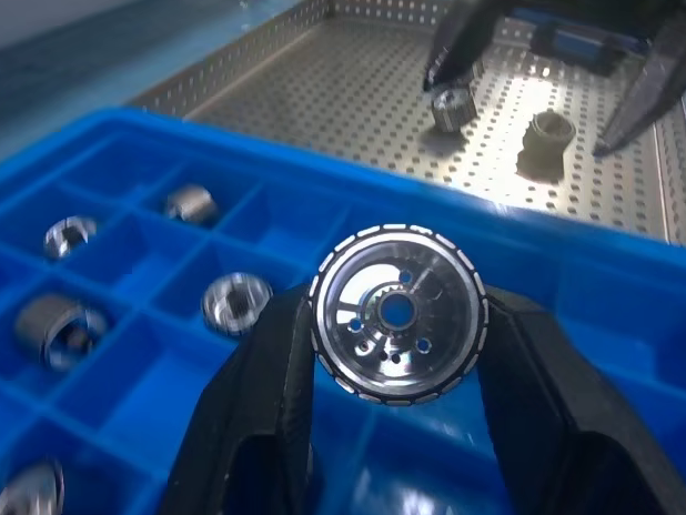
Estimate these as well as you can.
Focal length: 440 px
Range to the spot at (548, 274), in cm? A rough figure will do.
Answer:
21 centimetres
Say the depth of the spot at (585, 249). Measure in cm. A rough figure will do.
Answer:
20 centimetres
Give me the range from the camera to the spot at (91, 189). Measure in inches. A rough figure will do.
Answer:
11 inches
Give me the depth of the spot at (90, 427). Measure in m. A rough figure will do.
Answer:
0.18 metres
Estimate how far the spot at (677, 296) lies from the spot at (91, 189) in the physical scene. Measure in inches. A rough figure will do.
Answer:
13 inches
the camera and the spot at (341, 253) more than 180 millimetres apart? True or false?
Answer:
false
